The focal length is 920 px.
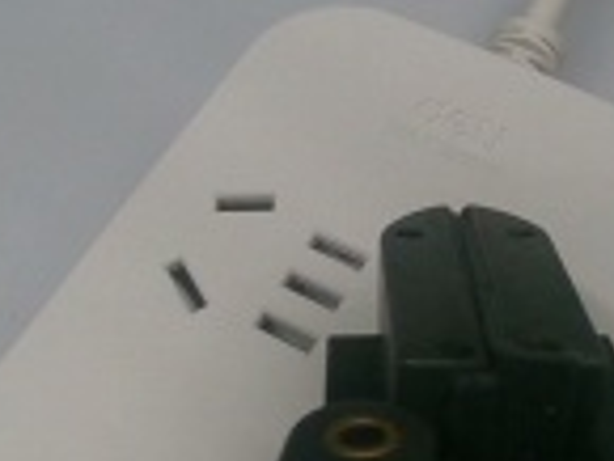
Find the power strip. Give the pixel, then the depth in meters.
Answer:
(158, 378), 0.106 meters

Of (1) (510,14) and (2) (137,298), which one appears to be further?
(1) (510,14)

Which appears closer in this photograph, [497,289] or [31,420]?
[497,289]

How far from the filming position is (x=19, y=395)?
106 millimetres

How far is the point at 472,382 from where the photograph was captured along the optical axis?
0.240ft

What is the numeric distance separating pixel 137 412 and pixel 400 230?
0.117 feet

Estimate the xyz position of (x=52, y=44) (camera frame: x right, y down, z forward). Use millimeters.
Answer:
(-47, -35, 173)

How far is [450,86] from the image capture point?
0.13 m

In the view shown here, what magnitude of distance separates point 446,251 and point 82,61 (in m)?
0.10

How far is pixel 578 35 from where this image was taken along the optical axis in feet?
0.55

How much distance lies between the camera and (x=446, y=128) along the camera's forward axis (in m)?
0.12

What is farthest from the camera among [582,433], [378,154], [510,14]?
[510,14]

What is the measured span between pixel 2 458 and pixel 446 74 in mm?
75

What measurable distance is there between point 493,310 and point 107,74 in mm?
110

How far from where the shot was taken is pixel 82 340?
0.357 ft

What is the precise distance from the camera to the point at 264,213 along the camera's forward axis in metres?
0.12

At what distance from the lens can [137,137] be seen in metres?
0.16

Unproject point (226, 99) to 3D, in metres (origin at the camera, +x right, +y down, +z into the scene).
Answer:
(-0.011, -0.018, 0.126)
